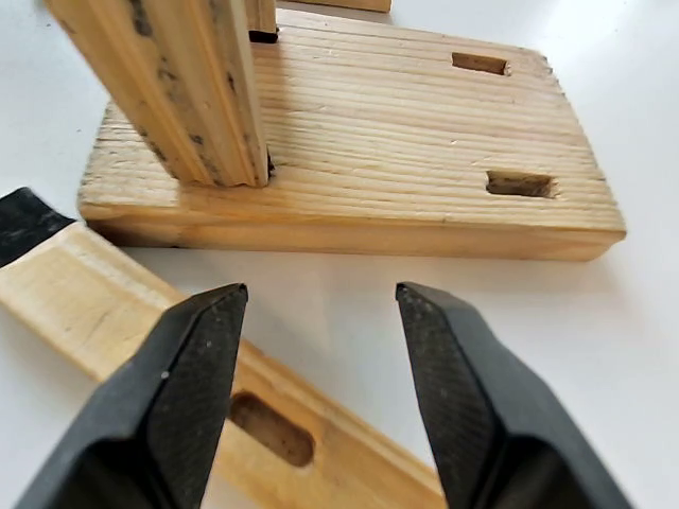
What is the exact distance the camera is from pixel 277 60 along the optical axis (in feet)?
0.50

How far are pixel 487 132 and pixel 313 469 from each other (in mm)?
158

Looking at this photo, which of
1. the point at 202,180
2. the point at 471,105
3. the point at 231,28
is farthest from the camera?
the point at 471,105

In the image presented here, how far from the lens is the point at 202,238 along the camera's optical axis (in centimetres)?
12.7

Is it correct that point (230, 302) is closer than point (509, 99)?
Yes

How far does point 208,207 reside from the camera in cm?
11.6

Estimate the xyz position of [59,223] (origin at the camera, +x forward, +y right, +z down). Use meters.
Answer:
(0.115, -0.098, -0.018)

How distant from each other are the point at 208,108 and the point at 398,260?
94mm

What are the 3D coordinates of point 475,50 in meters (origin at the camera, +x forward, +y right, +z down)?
(0.179, 0.079, -0.123)

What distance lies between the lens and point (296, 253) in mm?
139

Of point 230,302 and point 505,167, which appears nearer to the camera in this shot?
point 230,302

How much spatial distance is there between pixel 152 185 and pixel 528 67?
20.5 centimetres

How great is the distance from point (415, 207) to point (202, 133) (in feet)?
0.26

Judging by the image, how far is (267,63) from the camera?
0.493 feet

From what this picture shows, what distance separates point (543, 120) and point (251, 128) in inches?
5.92

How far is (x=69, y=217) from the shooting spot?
12.8cm

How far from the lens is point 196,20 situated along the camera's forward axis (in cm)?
6.9

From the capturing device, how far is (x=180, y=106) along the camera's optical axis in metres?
0.09

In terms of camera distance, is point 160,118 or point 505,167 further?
point 505,167

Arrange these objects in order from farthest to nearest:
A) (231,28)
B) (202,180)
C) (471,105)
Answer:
(471,105) > (202,180) > (231,28)

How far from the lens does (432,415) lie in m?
0.07

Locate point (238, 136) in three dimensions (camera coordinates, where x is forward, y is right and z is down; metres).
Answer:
(0.099, -0.030, -0.042)

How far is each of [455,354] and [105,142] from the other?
0.14 metres
